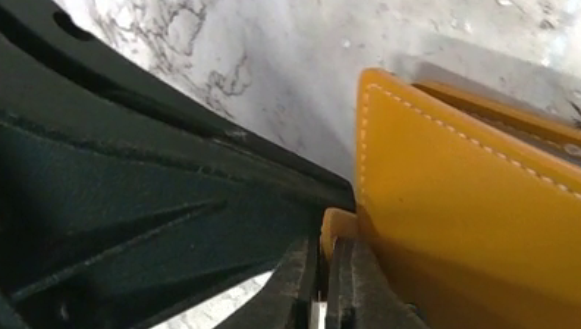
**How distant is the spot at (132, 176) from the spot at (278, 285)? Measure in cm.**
4.5 cm

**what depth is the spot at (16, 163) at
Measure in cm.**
13.2 cm

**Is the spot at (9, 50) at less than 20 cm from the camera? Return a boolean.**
True

